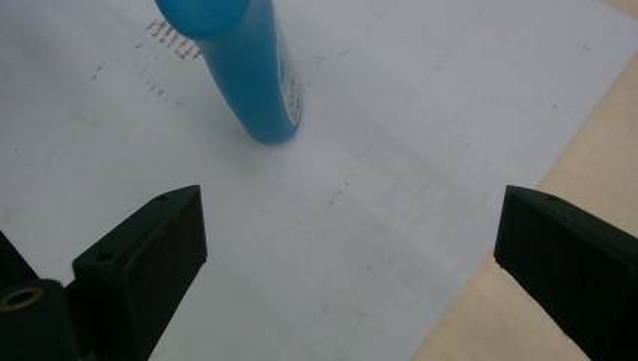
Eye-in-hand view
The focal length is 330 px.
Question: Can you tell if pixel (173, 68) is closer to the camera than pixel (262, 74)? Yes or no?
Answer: No.

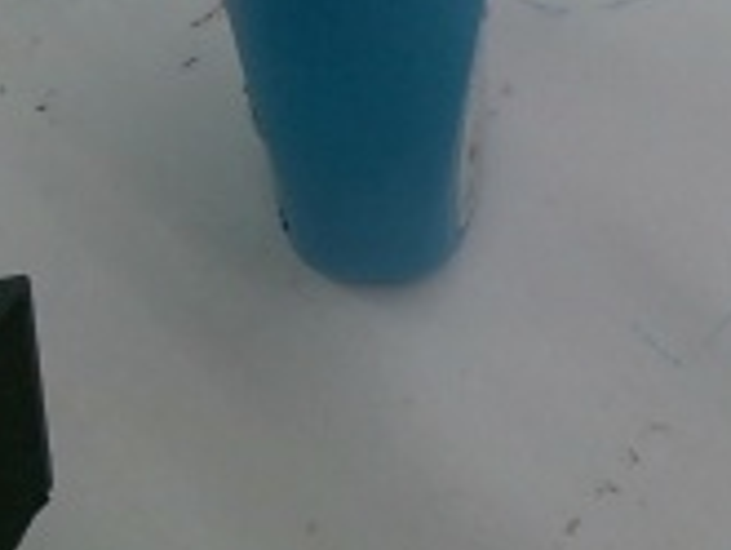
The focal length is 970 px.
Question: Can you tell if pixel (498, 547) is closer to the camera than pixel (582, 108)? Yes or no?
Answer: Yes.

